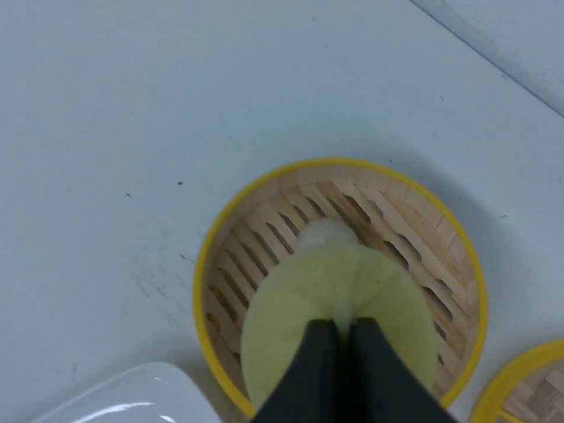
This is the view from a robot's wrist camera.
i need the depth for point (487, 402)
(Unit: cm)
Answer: 41 cm
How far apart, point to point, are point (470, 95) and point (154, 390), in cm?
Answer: 43 cm
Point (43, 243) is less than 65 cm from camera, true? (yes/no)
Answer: yes
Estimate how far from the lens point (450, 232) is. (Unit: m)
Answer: 0.44 m
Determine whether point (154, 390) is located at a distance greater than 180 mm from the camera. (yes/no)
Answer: yes
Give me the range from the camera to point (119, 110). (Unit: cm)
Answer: 58 cm
